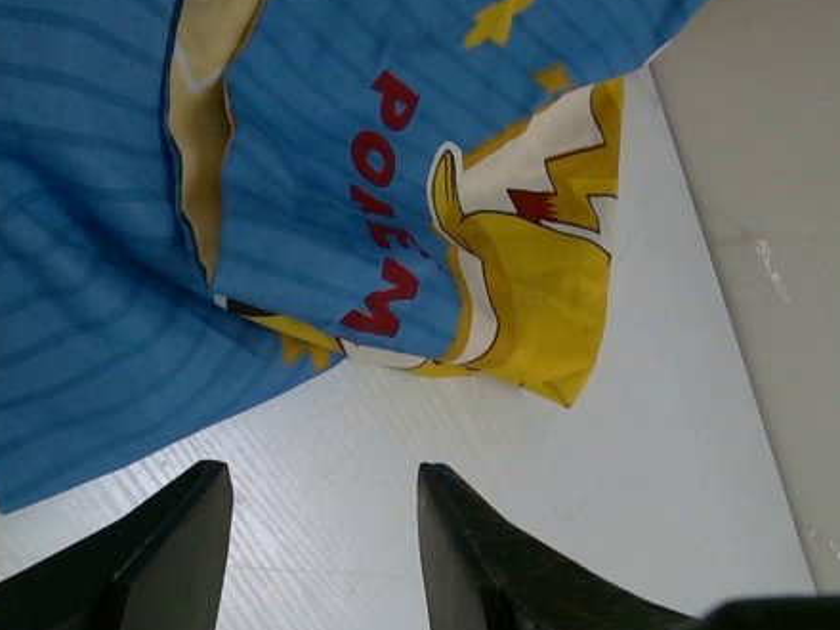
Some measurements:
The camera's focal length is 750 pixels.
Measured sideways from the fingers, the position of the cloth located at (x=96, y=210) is 2 inches left.
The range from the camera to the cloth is 7 inches.
